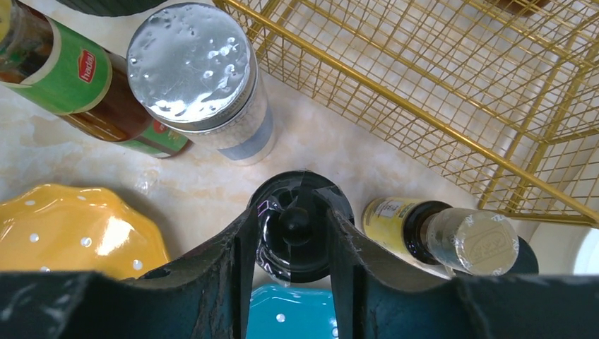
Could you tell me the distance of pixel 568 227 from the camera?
0.22 meters

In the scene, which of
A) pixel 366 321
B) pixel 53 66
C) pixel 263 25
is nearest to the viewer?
pixel 366 321

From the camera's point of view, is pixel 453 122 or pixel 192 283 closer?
pixel 192 283

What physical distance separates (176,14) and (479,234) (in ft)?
0.54

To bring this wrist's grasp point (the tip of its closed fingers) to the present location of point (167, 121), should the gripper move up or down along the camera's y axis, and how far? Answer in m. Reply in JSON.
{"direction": "up", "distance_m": 0.043}

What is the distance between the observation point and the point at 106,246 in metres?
0.26

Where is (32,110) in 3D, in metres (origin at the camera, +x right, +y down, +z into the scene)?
(-0.249, -0.057, 0.282)

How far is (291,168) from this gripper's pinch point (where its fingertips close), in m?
0.13

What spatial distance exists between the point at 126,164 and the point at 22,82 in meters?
0.16

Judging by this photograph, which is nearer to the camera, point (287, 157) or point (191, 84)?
point (191, 84)

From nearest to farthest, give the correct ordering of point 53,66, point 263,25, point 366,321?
point 366,321, point 53,66, point 263,25

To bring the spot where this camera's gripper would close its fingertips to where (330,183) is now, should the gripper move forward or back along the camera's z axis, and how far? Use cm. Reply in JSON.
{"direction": "forward", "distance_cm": 2.0}

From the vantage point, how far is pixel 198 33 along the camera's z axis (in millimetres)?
135

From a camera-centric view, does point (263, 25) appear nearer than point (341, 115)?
Yes

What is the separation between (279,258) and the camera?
161 millimetres

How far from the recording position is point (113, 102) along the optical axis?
164 mm

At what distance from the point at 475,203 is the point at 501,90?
112 millimetres

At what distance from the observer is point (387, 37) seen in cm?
28.2

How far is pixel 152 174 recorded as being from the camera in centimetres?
27.8

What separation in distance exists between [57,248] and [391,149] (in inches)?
12.18

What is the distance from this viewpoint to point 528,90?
0.952 feet

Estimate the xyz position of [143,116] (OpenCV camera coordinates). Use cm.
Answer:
(-9.8, -3.5, 19.0)

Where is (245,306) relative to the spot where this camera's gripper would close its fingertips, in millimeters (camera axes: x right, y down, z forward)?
(-15, 27, -42)

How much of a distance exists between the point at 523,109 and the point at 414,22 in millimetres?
133

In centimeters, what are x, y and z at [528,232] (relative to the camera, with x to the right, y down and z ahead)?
(21.0, 5.6, 27.7)

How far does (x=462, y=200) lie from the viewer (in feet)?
0.92

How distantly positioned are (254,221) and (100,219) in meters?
0.21
